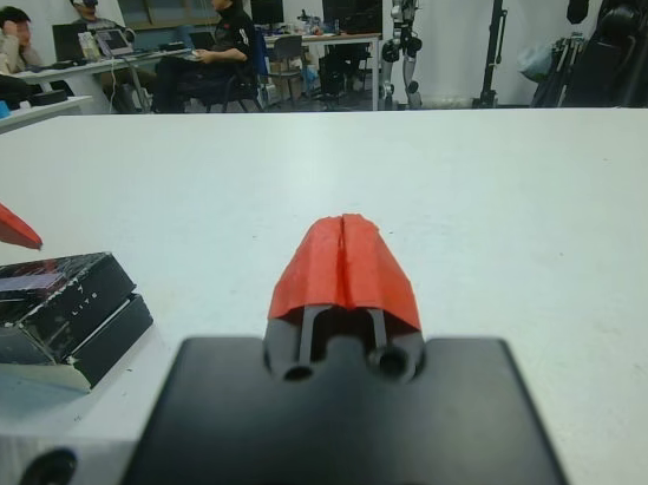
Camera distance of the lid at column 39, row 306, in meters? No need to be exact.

Maybe 0.15 m.

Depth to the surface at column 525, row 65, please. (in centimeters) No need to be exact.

Estimated at 205 cm.

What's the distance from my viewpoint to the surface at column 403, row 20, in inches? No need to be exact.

Maybe 85 in.

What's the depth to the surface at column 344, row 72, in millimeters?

Around 3008 mm.

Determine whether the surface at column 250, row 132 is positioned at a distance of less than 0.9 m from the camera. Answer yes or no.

Yes.

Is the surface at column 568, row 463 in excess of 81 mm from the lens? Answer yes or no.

Yes.

